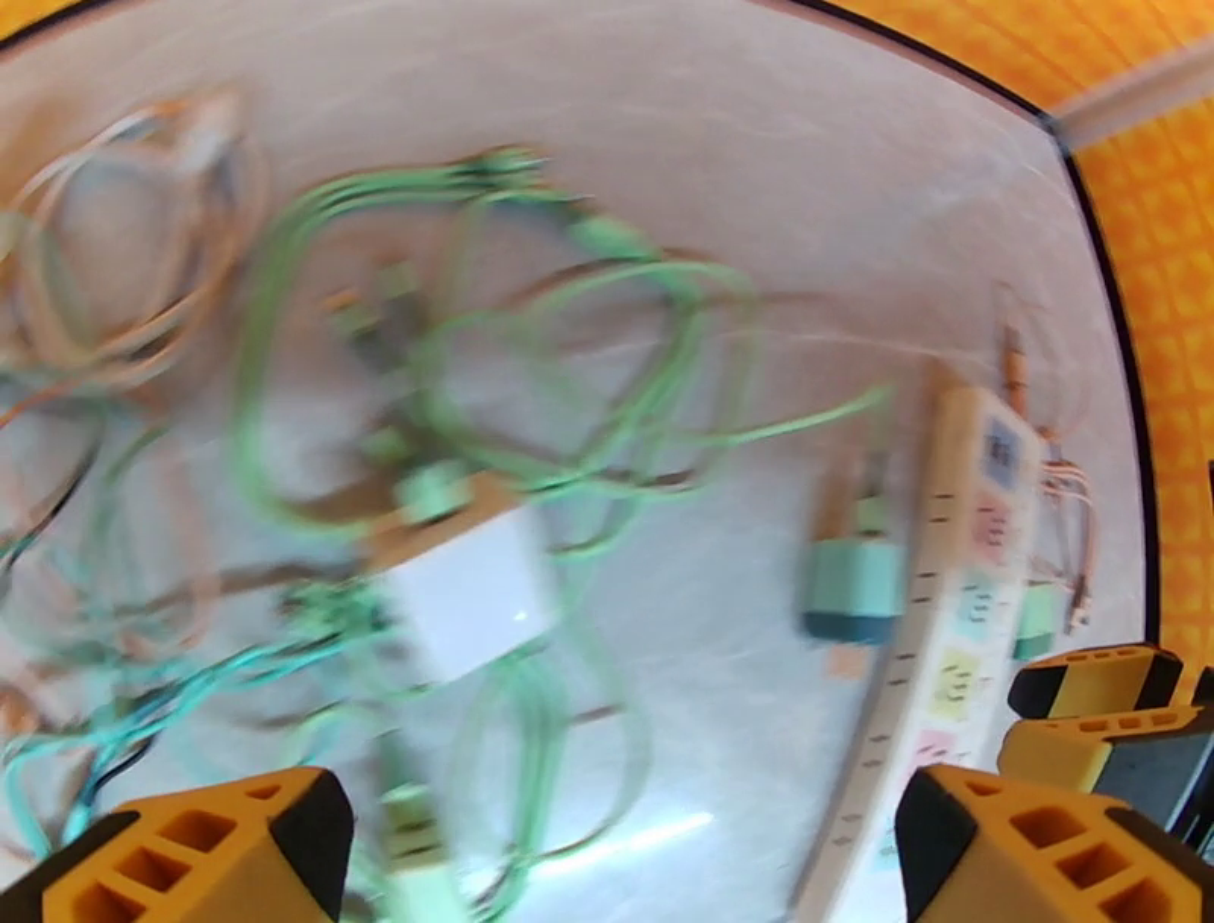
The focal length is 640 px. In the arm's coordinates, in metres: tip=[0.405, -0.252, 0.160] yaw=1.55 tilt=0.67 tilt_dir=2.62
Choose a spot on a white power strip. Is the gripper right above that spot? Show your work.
White power strip: at (958, 607)
Where the gripper would land: (484, 669)
Error right in the image ≈ 0.228 m
Error up in the image ≈ 0.008 m
Image right, in the arm's axes = (cos(yaw), sin(yaw)) = (cos(1.55), sin(1.55)) = (0.021, 1.000)
Image up, in the arm's axes = (-sin(yaw), cos(yaw)) = (-1.000, 0.021)
Move = error right × image right + error up × image up = 0.228 × (0.021, 1.000) + 0.008 × (-1.000, 0.021) = (-0.003, 0.228) m
New position = tip + move = (0.405, -0.252) + (-0.003, 0.228) = (0.402, -0.024) m
Distance to move = √((-0.003)² + 0.228²) = 0.228 m
Lined up (within 0.02 m)? 0.228 ≥ 0.02, so no
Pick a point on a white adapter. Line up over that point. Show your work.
White adapter: at (463, 595)
Where the gripper would land: (484, 669)
Error right in the image ≈ -0.010 m
Error up in the image ≈ 0.025 m
Image right, in the arm's axes = (cos(yaw), sin(yaw)) = (cos(1.55), sin(1.55)) = (0.021, 1.000)
Image up, in the arm's axes = (-sin(yaw), cos(yaw)) = (-1.000, 0.021)
Move = error right × image right + error up × image up = -0.010 × (0.021, 1.000) + 0.025 × (-1.000, 0.021) = (-0.025, -0.009) m
New position = tip + move = (0.405, -0.252) + (-0.025, -0.009) = (0.380, -0.261) m
Distance to move = √((-0.025)² + (-0.009)²) = 0.027 m
Lined up already (within 0.02 m)? 0.027 ≥ 0.02, so no
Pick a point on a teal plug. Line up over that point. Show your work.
Teal plug: at (853, 585)
Where the gripper would land: (484, 669)
Error right in the image ≈ 0.152 m
Error up in the image ≈ 0.024 m
Image right, in the arm's axes = (cos(yaw), sin(yaw)) = (cos(1.55), sin(1.55)) = (0.021, 1.000)
Image up, in the arm's axes = (-sin(yaw), cos(yaw)) = (-1.000, 0.021)
Move = error right × image right + error up × image up = 0.152 × (0.021, 1.000) + 0.024 × (-1.000, 0.021) = (-0.021, 0.153) m
New position = tip + move = (0.405, -0.252) + (-0.021, 0.153) = (0.384, -0.099) m
Distance to move = √((-0.021)² + 0.153²) = 0.154 m
Lined up already (within 0.02 m)? 0.154 ≥ 0.02, so no
